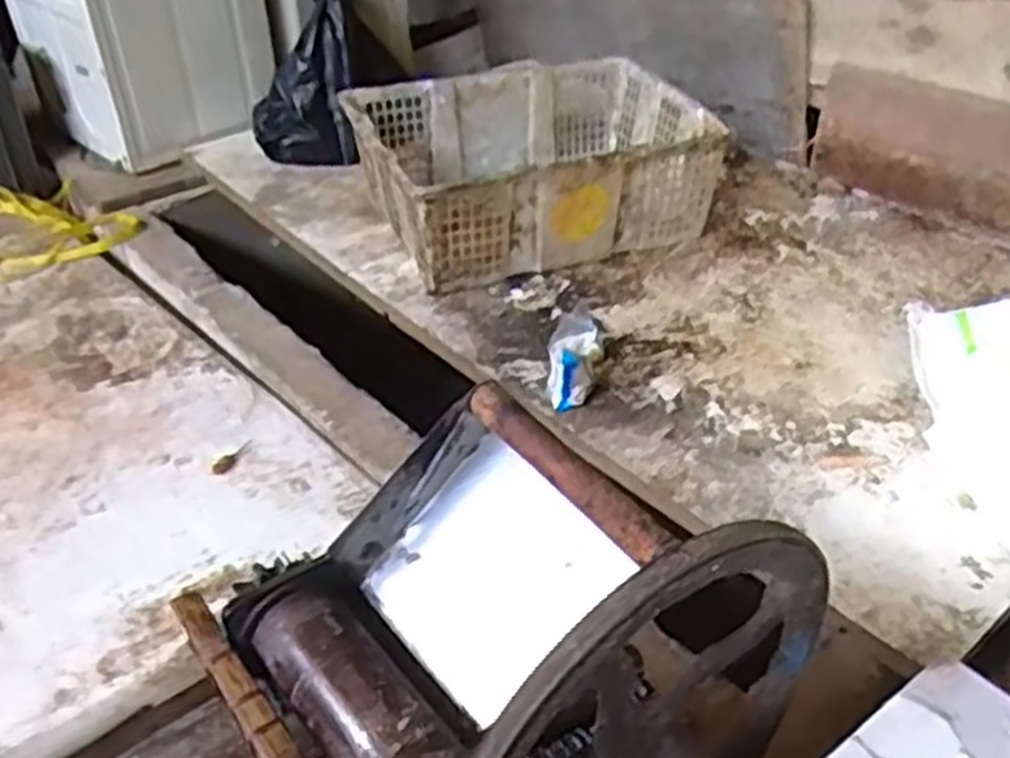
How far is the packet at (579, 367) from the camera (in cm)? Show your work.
Opposite edges: (577, 309), (575, 408)
Physical size ≈ 11.3 cm
Apparent size = √((577 - 575)² + (408 - 309)²) = 99 px
Focal length ≈ 940 px
Distance from the camera = focal length × physical size / apparent size = 940 × 11.3 / 99 = 107.3 cm
